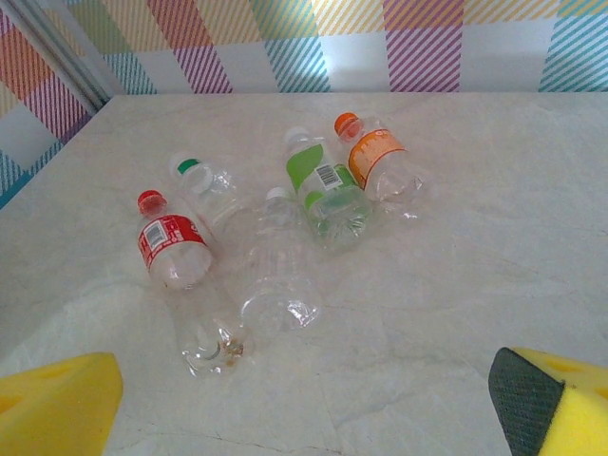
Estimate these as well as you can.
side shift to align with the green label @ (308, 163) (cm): 0.6 right
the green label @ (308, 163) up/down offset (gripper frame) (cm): 3.3 down
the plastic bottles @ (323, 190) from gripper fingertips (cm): 26.2
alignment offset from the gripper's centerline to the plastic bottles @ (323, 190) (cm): 1.9 right, 4.7 down
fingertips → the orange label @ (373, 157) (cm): 29.0
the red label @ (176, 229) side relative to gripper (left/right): left
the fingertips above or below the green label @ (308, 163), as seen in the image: below
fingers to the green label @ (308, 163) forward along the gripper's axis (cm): 29.4
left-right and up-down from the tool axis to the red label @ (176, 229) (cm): 12.4 left, 8.9 down
